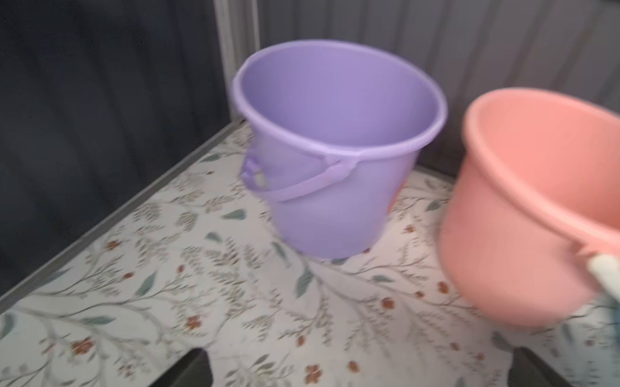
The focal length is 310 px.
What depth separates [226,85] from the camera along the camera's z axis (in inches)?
23.12

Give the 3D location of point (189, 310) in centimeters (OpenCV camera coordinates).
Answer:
(-11.7, 11.1, 33.9)

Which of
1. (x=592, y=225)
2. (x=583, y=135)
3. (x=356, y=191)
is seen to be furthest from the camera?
(x=583, y=135)

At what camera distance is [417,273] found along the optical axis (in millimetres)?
366

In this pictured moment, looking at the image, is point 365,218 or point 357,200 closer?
point 357,200

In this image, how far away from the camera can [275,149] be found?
10.65 inches

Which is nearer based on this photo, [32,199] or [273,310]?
[273,310]

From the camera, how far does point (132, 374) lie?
0.301 m

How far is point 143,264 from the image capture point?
37.4 centimetres

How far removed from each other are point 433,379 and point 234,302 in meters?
0.214

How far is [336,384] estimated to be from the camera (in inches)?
11.39

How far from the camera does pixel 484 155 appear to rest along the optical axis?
0.234 meters

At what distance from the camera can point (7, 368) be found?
30.8cm

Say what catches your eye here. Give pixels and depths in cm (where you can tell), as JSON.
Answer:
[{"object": "purple bucket", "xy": [337, 151], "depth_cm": 23.4}, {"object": "pink bucket", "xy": [560, 207]}]

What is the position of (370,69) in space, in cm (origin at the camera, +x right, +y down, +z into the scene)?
(7.6, -14.2, 36.7)

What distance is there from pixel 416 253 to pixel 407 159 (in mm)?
163

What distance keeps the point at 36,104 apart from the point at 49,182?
84mm

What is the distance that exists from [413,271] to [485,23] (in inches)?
12.23
